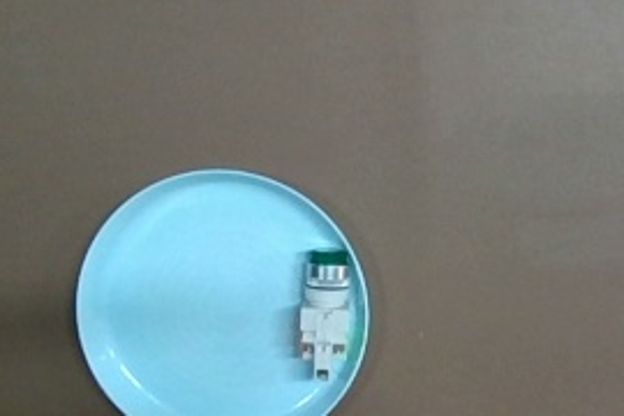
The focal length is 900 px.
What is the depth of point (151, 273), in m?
0.579
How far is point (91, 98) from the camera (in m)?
0.561
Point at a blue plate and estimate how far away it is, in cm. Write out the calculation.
Pixel: (192, 269)
Edge pixels: (77, 313), (366, 313)
Size in pixels = 366 − 77 = 289 px
Physical size ≈ 18.4 cm
Depth = focal length × physical size ÷ size in pixels = 900 × 18.4 ÷ 289 = 57.3 cm
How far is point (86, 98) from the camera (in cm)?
56.1
